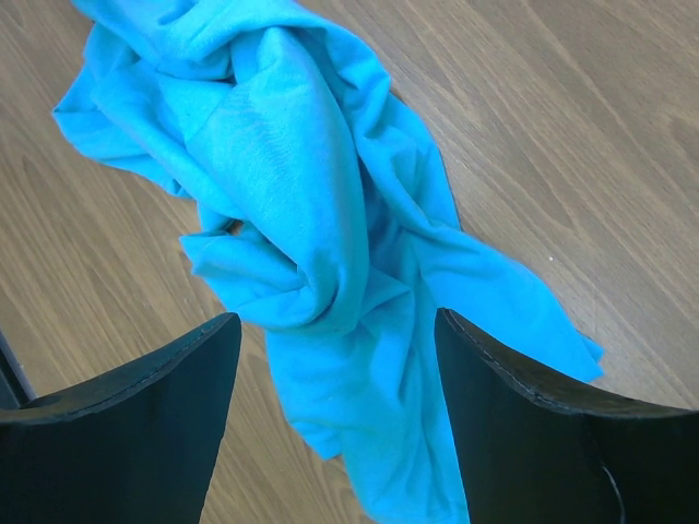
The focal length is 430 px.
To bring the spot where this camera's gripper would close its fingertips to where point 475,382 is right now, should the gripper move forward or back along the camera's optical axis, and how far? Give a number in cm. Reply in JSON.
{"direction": "back", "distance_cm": 4.5}

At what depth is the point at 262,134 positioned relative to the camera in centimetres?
20.9

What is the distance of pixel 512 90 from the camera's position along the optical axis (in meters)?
0.245

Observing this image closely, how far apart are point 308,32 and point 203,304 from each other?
7.44 inches

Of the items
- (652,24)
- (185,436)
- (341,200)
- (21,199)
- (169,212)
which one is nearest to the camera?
(185,436)

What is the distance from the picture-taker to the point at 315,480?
28.1 centimetres

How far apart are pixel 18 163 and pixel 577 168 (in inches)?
16.68

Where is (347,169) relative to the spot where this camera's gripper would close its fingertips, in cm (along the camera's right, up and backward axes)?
(0.3, 6.6, -6.3)

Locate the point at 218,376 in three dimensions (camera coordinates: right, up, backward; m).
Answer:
(-0.039, -0.032, -0.126)

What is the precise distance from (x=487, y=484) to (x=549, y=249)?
17.4 cm

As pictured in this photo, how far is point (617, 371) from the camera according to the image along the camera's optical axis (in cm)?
23.0

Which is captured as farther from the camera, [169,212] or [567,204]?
[169,212]

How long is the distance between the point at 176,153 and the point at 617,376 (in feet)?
0.925

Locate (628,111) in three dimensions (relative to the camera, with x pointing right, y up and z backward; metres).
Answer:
(0.148, 0.082, -0.228)

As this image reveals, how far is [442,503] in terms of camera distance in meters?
0.250

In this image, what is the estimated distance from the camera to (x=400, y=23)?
0.865 ft

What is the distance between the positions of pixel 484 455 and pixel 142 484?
0.072 m

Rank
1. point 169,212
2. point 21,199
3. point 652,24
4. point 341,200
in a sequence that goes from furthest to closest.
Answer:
point 21,199, point 169,212, point 652,24, point 341,200

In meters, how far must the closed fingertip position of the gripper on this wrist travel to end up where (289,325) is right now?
0.069

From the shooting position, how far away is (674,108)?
22.2 cm

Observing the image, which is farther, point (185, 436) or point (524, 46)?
point (524, 46)

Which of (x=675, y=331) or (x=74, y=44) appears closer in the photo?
(x=675, y=331)

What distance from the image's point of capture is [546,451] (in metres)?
0.066

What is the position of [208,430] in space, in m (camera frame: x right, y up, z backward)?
(-0.039, -0.045, -0.116)

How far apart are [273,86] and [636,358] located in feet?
0.772

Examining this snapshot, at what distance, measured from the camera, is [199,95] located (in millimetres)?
258

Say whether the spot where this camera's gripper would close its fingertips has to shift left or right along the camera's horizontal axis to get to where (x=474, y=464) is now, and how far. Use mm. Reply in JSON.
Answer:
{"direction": "right", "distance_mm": 35}
